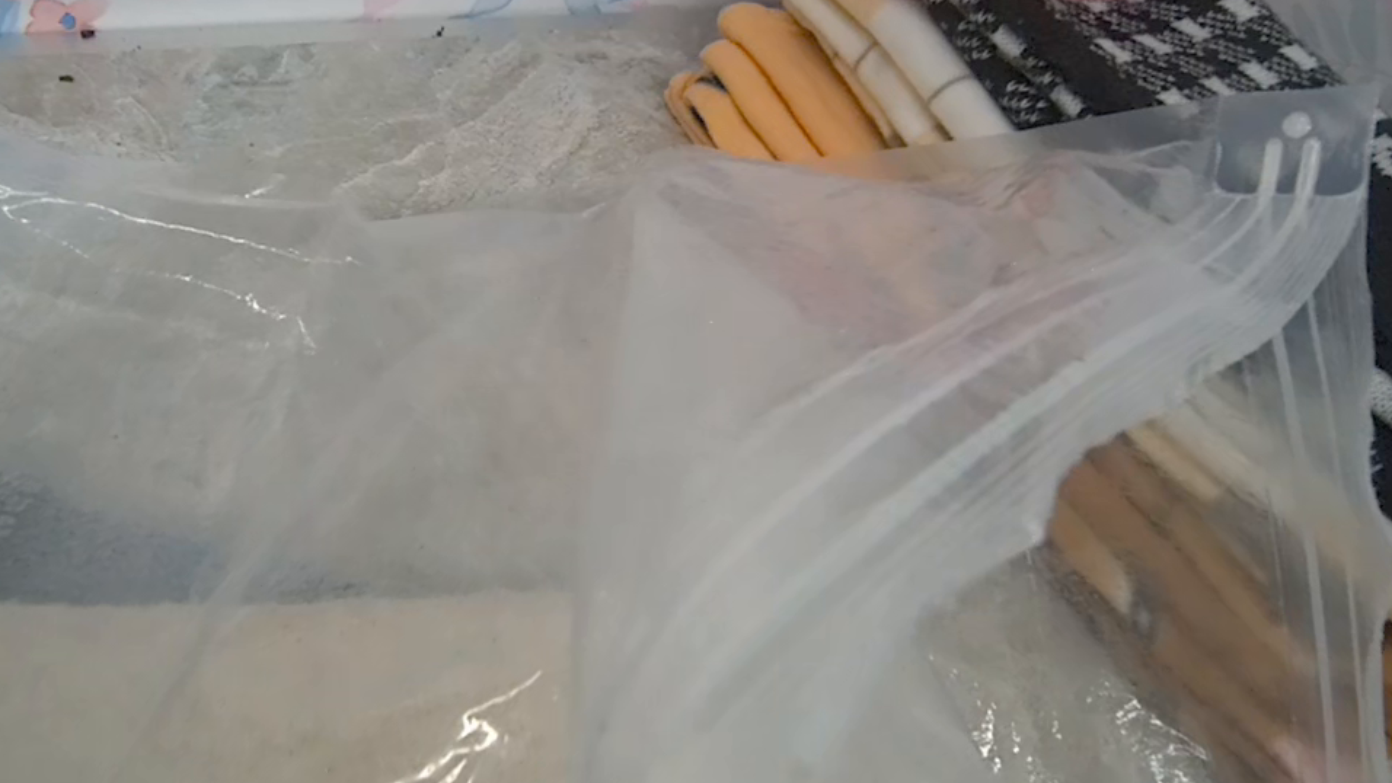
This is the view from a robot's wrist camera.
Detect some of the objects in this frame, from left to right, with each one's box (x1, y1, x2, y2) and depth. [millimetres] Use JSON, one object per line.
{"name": "orange folded cloth", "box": [681, 74, 775, 160], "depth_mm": 538}
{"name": "orange folded cloth", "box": [702, 39, 821, 162], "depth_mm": 535}
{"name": "orange folded cloth", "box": [718, 3, 885, 157], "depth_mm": 524}

